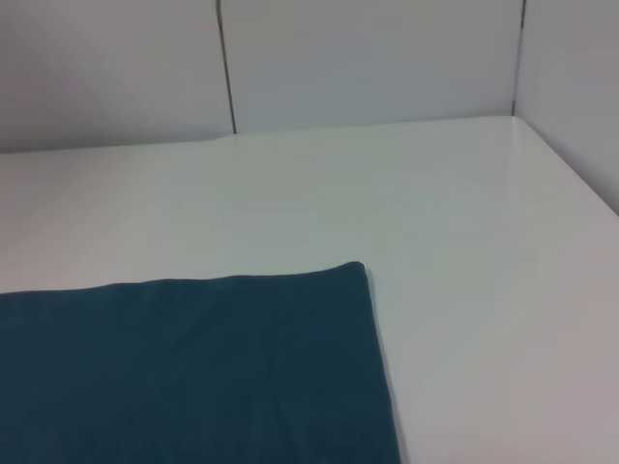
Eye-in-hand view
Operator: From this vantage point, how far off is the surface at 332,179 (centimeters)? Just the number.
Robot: 68.7
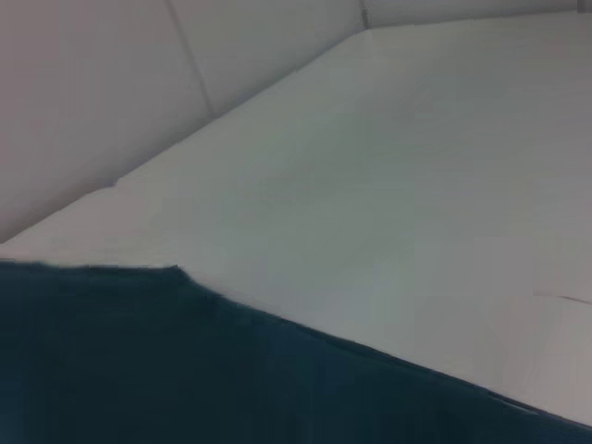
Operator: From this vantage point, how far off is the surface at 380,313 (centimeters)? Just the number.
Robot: 38.5
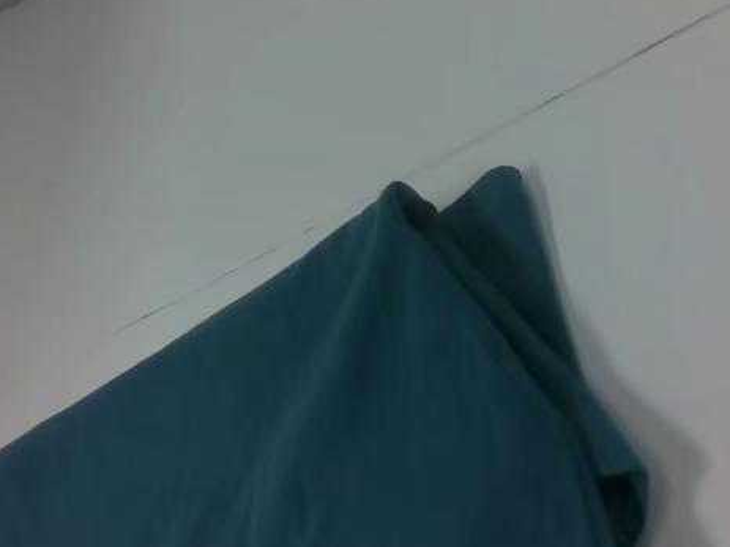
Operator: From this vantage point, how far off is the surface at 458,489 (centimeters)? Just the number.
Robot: 33.2
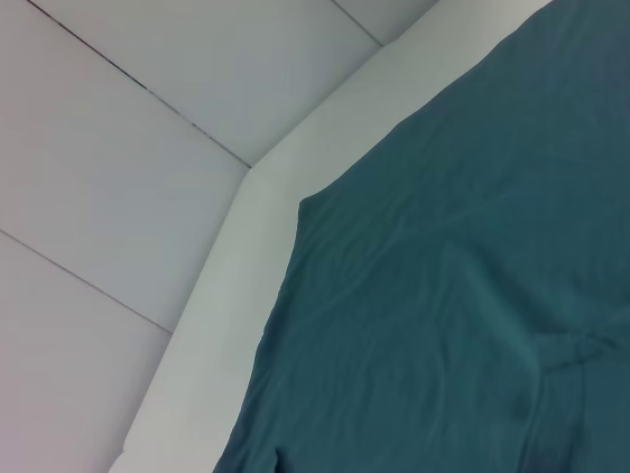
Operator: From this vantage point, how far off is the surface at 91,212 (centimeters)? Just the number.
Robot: 109.6
